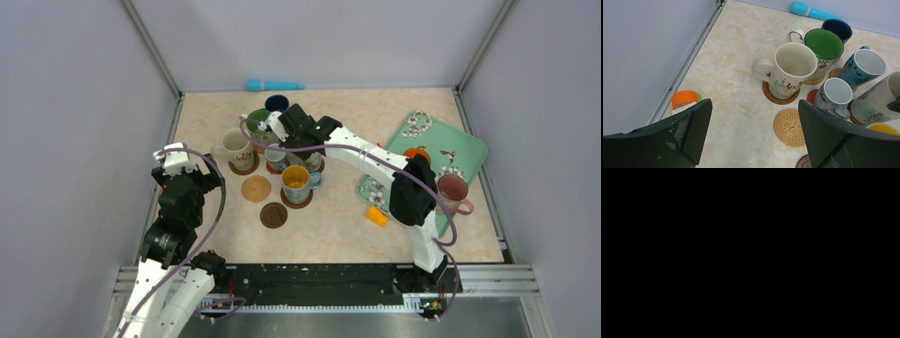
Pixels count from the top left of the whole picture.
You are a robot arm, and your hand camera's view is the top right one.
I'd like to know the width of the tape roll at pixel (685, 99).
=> approximately 35 millimetres
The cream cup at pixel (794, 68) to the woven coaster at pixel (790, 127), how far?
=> approximately 154 millimetres
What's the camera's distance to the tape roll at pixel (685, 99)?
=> approximately 361 millimetres
